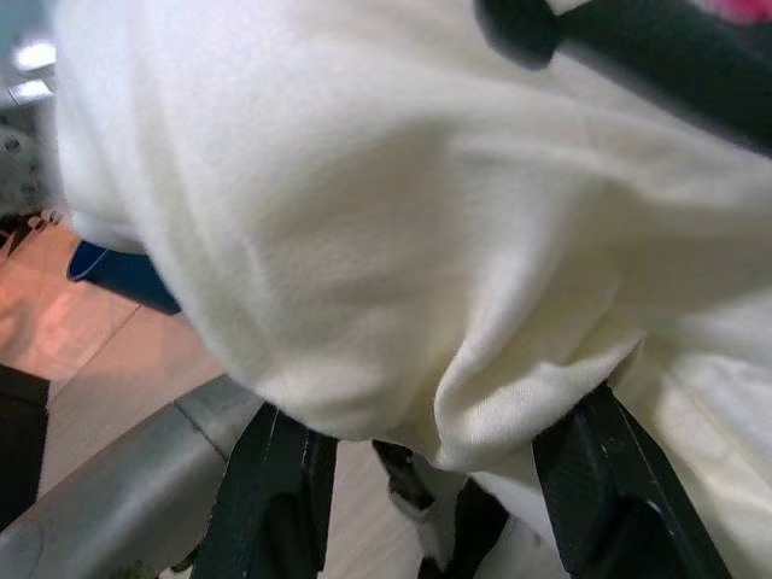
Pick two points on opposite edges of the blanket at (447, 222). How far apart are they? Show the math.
True size ≈ 5.7 cm
Edge pixels: (342, 438), (523, 69)
Size in pixels = √((523 - 342)² + (438 - 69)²) = 411 px
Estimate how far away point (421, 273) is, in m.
0.064
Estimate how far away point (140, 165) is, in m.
0.069
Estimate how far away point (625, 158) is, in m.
0.063
